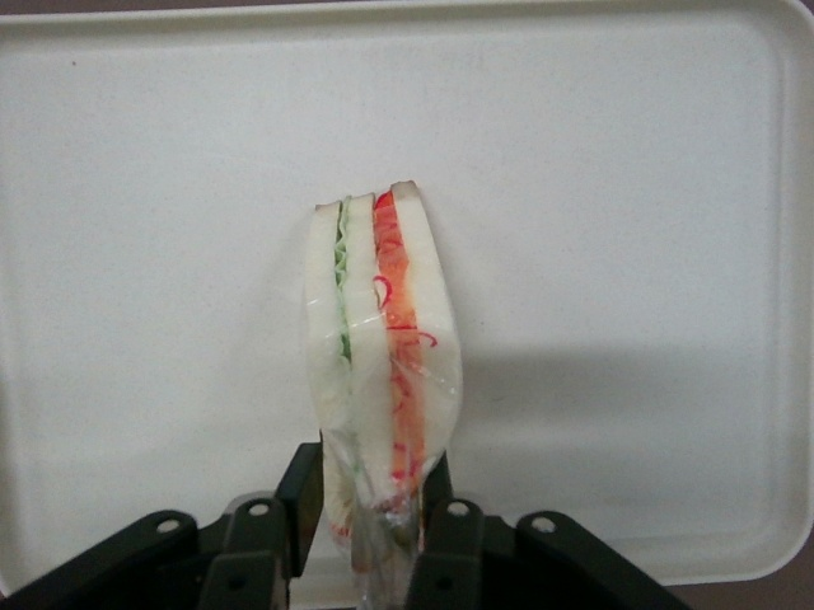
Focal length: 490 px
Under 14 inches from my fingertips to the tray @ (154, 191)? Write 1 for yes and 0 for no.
1

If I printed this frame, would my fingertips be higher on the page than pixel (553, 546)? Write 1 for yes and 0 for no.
1

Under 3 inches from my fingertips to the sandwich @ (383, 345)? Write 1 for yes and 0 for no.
1

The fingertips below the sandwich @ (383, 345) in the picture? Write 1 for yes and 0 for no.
1

